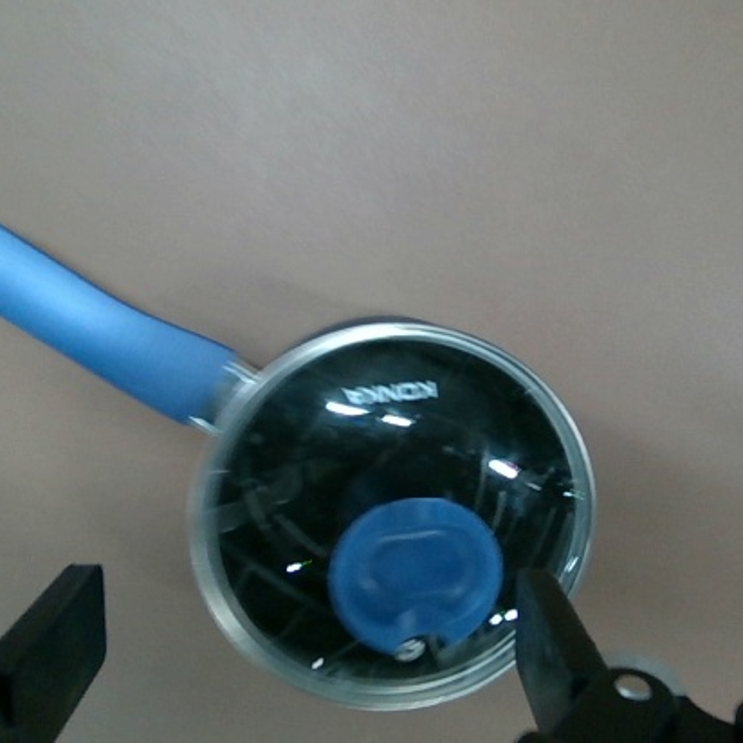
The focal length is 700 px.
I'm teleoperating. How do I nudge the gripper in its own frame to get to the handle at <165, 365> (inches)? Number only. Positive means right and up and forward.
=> (-3.0, +1.1, +5.9)
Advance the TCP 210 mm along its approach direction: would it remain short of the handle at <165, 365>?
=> No.
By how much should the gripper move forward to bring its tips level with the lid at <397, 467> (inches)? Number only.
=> 5.7
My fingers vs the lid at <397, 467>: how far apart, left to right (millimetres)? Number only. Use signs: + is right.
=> +28
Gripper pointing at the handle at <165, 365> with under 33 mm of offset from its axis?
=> No.
